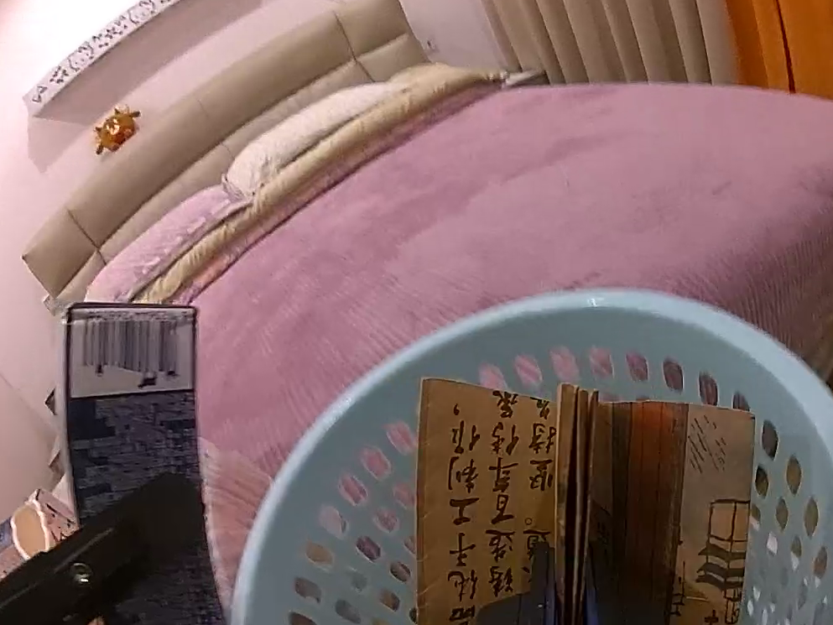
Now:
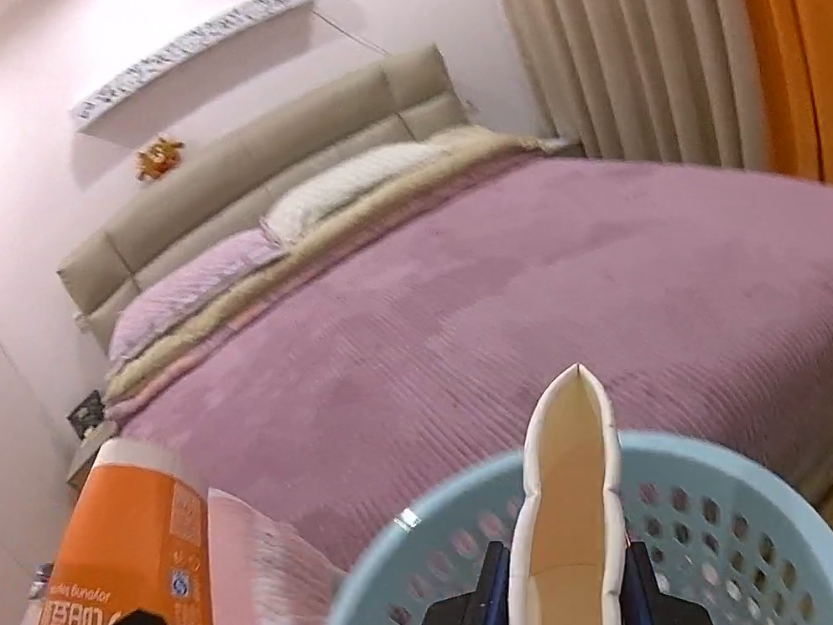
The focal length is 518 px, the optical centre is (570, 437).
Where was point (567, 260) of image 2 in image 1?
[529, 176]
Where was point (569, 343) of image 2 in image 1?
[530, 251]
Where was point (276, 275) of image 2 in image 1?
[239, 227]
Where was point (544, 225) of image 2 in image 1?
[506, 147]
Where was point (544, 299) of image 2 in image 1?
[504, 213]
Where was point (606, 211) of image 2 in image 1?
[569, 130]
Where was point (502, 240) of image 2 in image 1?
[462, 165]
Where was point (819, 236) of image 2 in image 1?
[791, 140]
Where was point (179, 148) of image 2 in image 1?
[135, 118]
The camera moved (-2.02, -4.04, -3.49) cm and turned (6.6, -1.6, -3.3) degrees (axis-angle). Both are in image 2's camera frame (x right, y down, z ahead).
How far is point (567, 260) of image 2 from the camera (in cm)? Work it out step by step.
In image 1: (529, 176)
Lens distortion: too large to triangulate
Estimated depth ~ 91.2 cm
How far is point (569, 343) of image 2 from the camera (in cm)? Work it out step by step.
In image 1: (530, 251)
Lens distortion: too large to triangulate
Estimated depth ~ 70.6 cm
